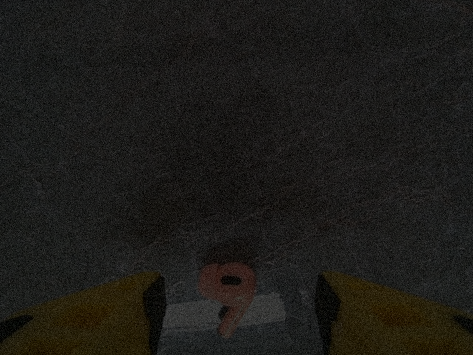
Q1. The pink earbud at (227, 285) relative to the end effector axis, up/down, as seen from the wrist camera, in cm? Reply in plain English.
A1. In the eye-in-hand camera, the up/down gap between the gripper's aim and the pink earbud at (227, 285) is 1 cm down.

